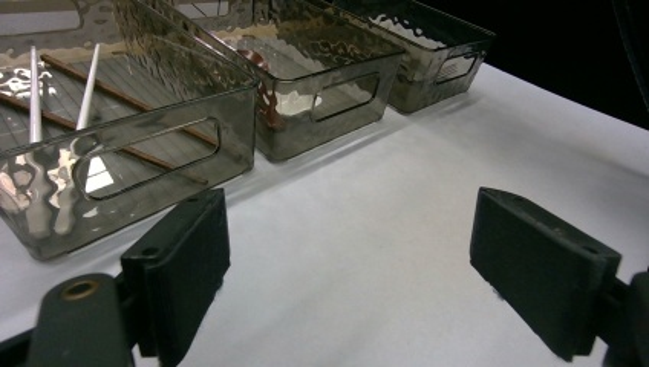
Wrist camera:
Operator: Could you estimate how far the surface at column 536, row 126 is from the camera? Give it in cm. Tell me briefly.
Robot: 41.6 centimeters.
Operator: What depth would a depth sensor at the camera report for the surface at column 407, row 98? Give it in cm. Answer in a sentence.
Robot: It's 36.9 centimeters away.
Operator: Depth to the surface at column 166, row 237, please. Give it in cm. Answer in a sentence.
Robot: The depth is 7.1 centimeters.
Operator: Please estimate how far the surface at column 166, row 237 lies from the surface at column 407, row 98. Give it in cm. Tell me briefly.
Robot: Somewhere around 34.1 centimeters.
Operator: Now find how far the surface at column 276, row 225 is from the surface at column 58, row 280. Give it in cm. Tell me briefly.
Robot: Roughly 12.6 centimeters in a straight line.
